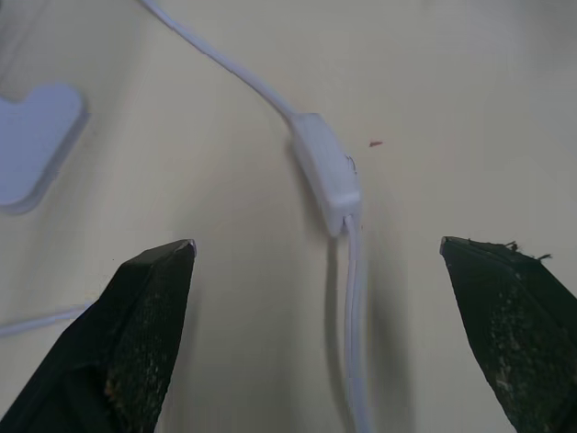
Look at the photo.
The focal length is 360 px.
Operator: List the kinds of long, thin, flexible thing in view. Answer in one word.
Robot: Cables
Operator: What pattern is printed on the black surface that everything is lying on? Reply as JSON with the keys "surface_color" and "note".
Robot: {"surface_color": "off-white", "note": "The surface is not black, and no printed pattern is visible on it."}
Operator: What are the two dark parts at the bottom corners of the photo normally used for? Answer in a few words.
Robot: Gripping and holding objects
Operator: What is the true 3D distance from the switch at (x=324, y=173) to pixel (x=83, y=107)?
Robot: 136 millimeters.
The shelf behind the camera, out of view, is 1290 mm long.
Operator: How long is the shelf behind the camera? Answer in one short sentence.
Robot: The shelf is 1290 mm long.
